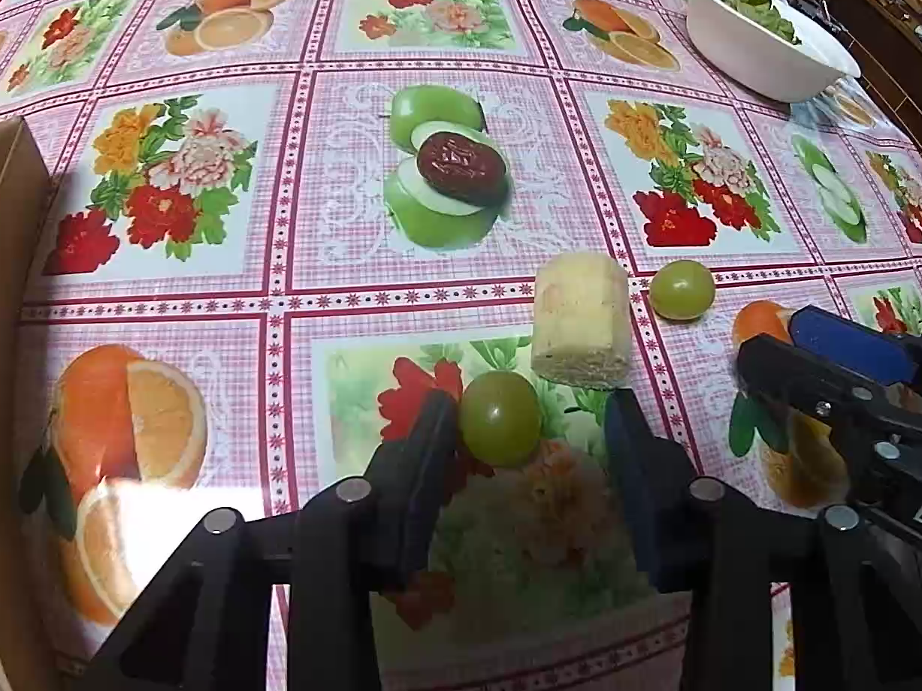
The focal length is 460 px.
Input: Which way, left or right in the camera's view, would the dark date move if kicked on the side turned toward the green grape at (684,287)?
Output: left
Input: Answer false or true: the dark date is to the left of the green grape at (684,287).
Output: true
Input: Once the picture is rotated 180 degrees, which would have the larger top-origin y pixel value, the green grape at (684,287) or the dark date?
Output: the dark date
